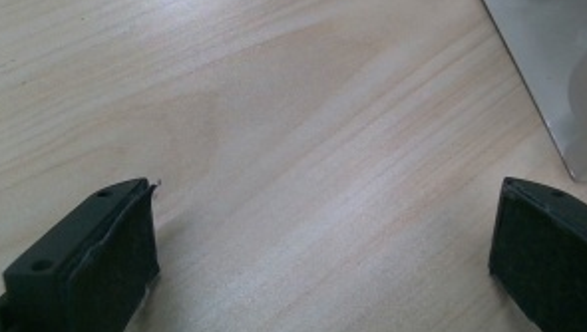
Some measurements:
| camera-to-surface at 434,74 distance | 5.3 inches |
| the surface at 321,138 observed depth | 4.8 inches |
| the surface at 440,253 z distance from camera | 4.2 inches |
| depth of the surface at 78,177 | 4.5 inches |
| spatial distance the surface at 78,177 to the surface at 440,253 | 3.8 inches |
